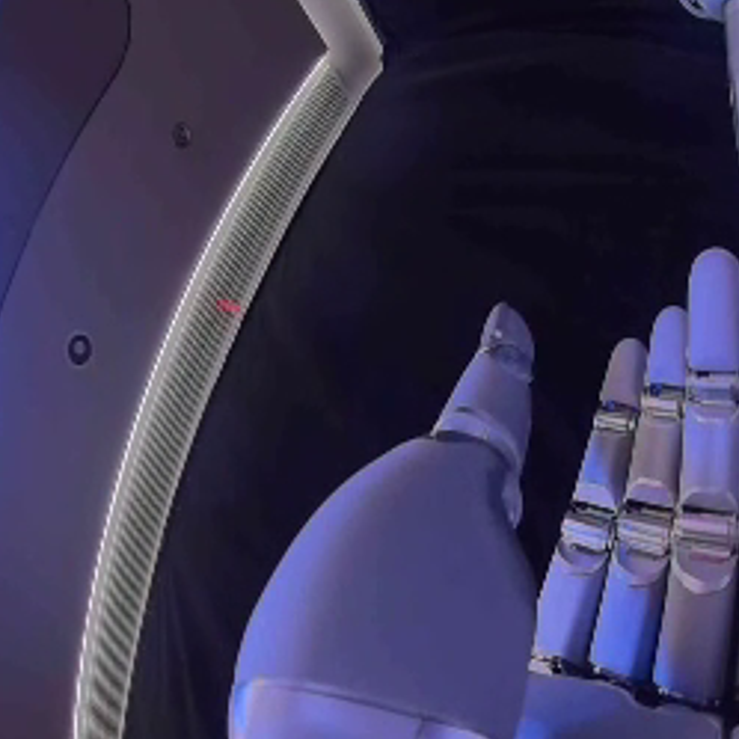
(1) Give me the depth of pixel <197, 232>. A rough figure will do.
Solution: 126 cm.
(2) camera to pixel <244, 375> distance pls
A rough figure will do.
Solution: 119 cm.
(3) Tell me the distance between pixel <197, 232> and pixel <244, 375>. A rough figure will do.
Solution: 41 cm.
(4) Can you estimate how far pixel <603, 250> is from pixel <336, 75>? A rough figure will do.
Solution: 121 cm.
